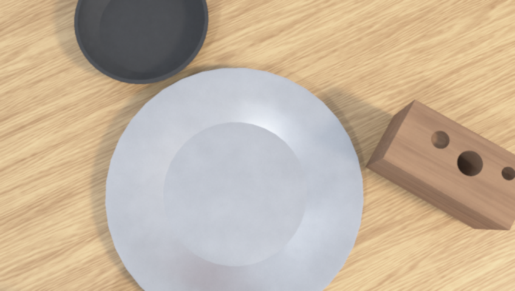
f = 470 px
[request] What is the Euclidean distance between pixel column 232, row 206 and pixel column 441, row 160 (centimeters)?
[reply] Approx. 19.8 centimeters.
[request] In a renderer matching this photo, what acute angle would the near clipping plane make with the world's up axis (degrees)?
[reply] Approx. 81°.
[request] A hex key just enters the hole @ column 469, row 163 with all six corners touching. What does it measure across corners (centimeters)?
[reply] Approx. 2.3 centimeters.
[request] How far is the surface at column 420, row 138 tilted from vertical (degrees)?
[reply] Approx. 90°.
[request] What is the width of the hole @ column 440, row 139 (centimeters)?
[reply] Approx. 1.6 centimeters.
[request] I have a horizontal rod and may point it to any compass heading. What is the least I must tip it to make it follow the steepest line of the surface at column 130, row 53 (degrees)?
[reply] Approx. 0°.
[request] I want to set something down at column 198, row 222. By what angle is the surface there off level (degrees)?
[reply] Approx. 0°.
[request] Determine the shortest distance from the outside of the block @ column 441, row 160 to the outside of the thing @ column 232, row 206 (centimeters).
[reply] Approx. 1.0 centimeters.
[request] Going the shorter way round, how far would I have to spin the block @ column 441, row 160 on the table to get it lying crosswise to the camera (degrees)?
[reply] Approx. 30°.
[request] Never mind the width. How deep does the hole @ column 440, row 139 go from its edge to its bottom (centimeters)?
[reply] Approx. 0.8 centimeters.
